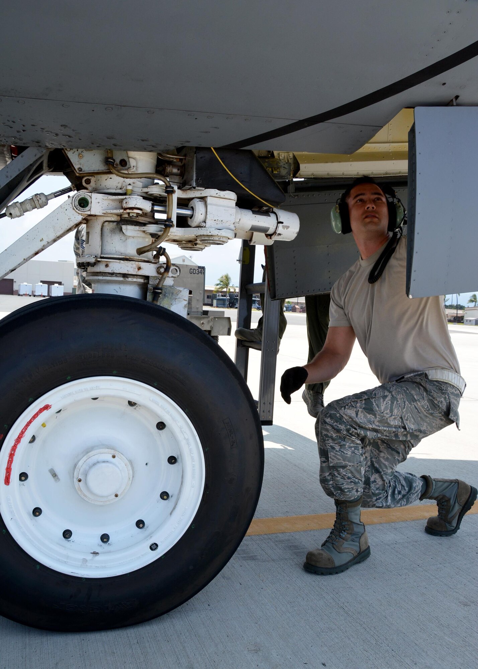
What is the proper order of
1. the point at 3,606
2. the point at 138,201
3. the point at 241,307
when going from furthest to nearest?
the point at 241,307
the point at 138,201
the point at 3,606

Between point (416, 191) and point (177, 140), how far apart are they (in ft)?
2.63

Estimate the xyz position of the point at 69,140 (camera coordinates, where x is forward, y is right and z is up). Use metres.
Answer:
(1.77, -0.56, 0.64)

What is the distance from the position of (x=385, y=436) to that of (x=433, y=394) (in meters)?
0.26

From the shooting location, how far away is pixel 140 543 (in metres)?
1.63

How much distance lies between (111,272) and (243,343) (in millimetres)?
2166

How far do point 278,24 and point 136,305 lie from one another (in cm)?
86

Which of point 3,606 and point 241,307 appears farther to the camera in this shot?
point 241,307

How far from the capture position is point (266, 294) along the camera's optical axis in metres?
3.53

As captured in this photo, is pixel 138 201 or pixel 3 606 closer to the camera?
pixel 3 606

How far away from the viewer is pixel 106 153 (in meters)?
1.93

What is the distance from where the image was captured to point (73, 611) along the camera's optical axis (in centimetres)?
151

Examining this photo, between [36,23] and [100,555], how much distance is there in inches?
57.9

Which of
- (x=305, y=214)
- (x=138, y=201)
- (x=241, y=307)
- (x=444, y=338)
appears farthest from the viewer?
(x=241, y=307)

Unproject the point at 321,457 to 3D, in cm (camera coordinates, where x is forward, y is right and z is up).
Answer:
(220, 34, -51)

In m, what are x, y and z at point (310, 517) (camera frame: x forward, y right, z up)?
(2.56, 0.34, -0.88)

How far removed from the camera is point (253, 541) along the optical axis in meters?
2.27

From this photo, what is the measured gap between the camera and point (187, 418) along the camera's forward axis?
1620 mm

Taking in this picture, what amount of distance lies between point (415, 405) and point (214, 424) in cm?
93

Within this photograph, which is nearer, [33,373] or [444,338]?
[33,373]

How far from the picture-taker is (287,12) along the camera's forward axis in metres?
1.39

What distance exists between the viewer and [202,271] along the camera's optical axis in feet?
15.7

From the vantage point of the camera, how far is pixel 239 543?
5.53ft
